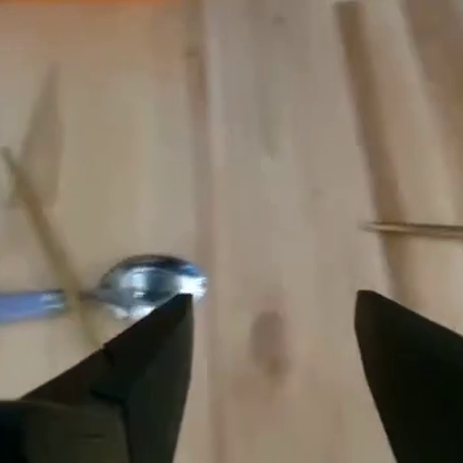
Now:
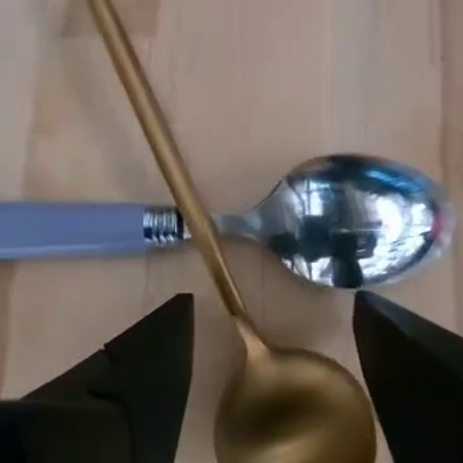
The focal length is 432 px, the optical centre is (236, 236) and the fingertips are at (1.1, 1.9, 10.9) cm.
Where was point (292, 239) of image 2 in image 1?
[123, 299]
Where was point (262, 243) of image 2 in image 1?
[106, 303]
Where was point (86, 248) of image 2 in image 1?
[16, 315]
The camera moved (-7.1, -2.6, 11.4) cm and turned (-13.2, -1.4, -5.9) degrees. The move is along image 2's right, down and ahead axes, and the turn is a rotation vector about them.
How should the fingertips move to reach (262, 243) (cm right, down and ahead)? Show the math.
Match in image 1: (106, 303)
Lens distortion: small
Corrected for the turn = (106, 303) rotated by (13.2, 1.4, 5.9) degrees = (117, 190)
Disparity in x = 117 − 262 = -145 px
Pixels from centre = 117 − 236 = -119 px
Depth = (focal length × move right − pixels from centre × move ahead) ÷ disparity = (432 × (-7.1) − (-119) × 11.4) ÷ (-145) = (-3067.2 − (-1356.6)) ÷ (-145) = -1710.6 ÷ (-145) = 11.8 cm
Right of the camera = (x − centre x) × depth ÷ focal length = (262 − 236) × 11.8 ÷ 432 = 0.7 cm
Down from the camera = (y − centre y) × depth ÷ focal length = (243 − 236) × 11.8 ÷ 432 = 0.2 cm
Offset = (right, down, depth) − fingertips = (0.7, 0.2, 11.8) − (1.1, 1.9, 10.9) = (-0.4, -1.7, 0.9) cm
Between the fingers? maybe
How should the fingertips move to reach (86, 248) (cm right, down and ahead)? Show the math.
Match in image 1: (16, 315)
Lens distortion: small
Corrected for the turn = (16, 315) rotated by (13.2, 1.4, 5.9) degrees = (29, 192)
Disparity in x = 29 − 86 = -57 px
Pixels from centre = 29 − 236 = -207 px
Depth = (focal length × move right − pixels from centre × move ahead) ÷ disparity = (432 × (-7.1) − (-207) × 11.4) ÷ (-57) = (-3067.2 − (-2359.8)) ÷ (-57) = -707.4 ÷ (-57) = 12.4 cm
Right of the camera = (x − centre x) × depth ÷ focal length = (86 − 236) × 12.4 ÷ 432 = -4.3 cm
Down from the camera = (y − centre y) × depth ÷ focal length = (248 − 236) × 12.4 ÷ 432 = 0.3 cm
Offset = (right, down, depth) − fingertips = (-4.3, 0.3, 12.4) − (1.1, 1.9, 10.9) = (-5.4, -1.6, 1.5) cm
Between the fingers? no
